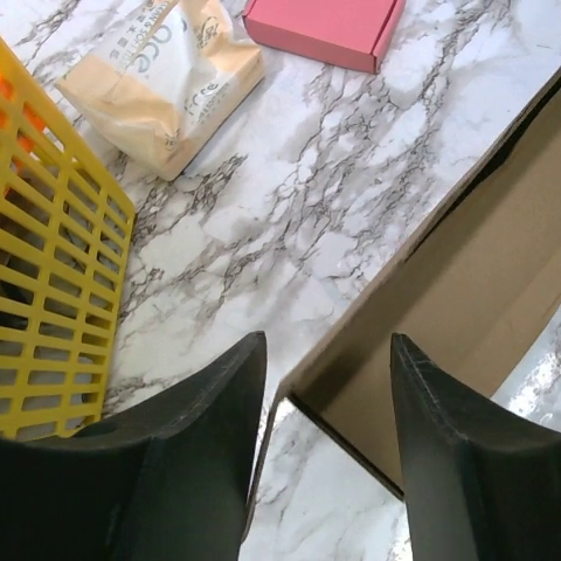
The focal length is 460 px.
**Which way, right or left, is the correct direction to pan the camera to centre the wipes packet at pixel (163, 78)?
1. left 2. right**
1

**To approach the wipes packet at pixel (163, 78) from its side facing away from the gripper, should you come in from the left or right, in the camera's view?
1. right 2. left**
2

